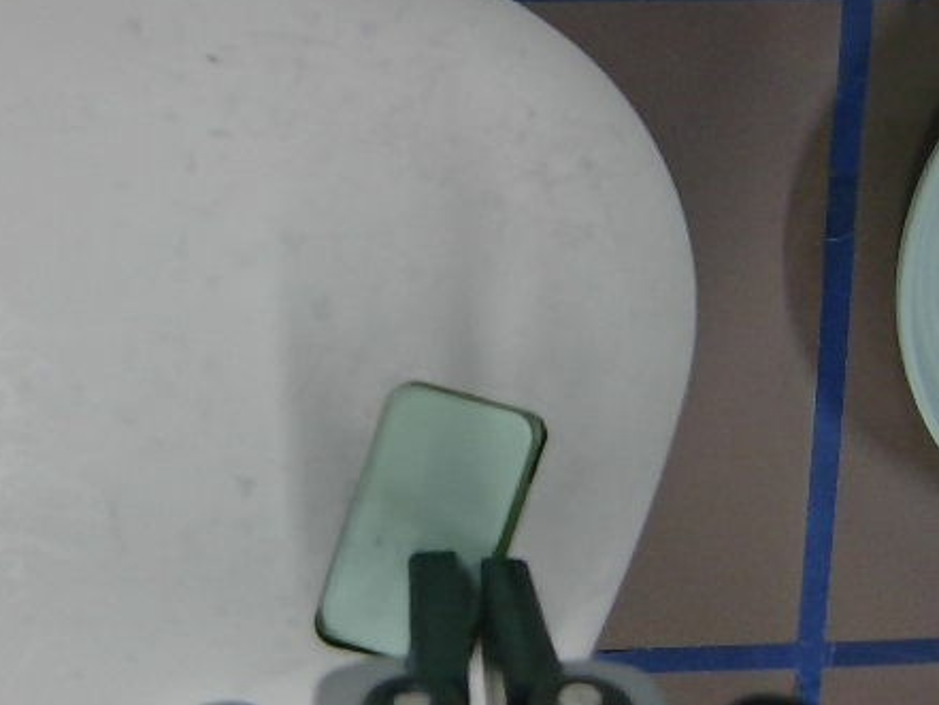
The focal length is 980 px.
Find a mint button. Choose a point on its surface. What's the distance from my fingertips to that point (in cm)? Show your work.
Where the fingertips would meet: at (473, 625), depth ≈ 16.0 cm
Mint button: at (424, 499), depth ≈ 14.4 cm
Forward = object depth - fingertip depth = 14.4 - 16.0 = -1.6 cm
Right of the fingertips ≈ -0.8 cm
Down from the fingertips ≈ -2.4 cm
Straight-line distance = √(forward² + right² + down²) = √((-1.6)² + (-0.8)² + (-2.4)²) = 3.0 cm
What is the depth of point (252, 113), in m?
0.134
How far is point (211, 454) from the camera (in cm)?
14.1
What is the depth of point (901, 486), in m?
0.343
